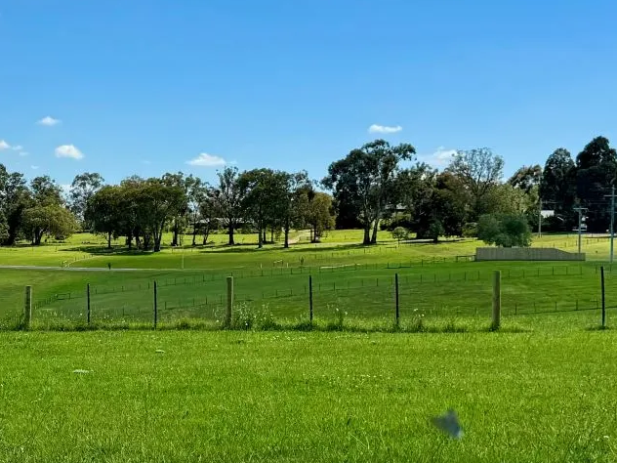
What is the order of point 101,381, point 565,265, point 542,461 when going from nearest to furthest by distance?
point 542,461 → point 101,381 → point 565,265

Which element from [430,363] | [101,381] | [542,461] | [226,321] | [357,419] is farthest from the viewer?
[226,321]

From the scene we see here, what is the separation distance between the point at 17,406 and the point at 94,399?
1.13 metres

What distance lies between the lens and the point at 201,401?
1334 cm

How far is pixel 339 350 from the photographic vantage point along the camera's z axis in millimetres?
21159

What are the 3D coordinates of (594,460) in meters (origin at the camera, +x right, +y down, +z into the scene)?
(2.35, 1.96, 9.99)

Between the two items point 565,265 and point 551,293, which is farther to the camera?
point 565,265

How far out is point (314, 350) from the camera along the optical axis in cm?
2118

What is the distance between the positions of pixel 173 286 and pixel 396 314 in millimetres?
32680

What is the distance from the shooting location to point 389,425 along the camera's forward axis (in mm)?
11607

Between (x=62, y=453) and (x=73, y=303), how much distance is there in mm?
44741

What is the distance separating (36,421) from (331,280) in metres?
49.6

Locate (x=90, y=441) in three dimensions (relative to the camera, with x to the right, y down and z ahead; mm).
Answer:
(-2262, 2188, 10436)

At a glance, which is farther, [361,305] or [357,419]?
[361,305]

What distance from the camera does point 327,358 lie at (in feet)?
63.0

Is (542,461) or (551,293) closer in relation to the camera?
(542,461)

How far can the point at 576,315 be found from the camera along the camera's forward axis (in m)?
39.6

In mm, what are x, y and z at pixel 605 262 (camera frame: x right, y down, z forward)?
(19988, 1864, 79416)

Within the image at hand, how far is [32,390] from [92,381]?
1257mm

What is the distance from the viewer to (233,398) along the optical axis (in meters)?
13.7

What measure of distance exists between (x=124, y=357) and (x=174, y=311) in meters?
22.3

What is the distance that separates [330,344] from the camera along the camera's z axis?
22.8 meters

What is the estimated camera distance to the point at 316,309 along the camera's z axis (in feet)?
128
